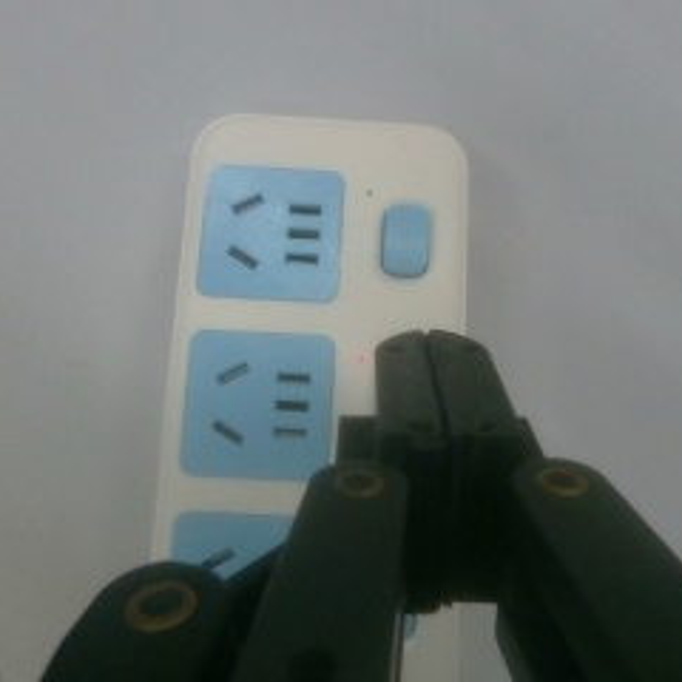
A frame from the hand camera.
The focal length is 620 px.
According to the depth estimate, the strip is 15 cm from the camera.
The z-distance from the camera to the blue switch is 15 cm.
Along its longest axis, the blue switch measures 2 cm.
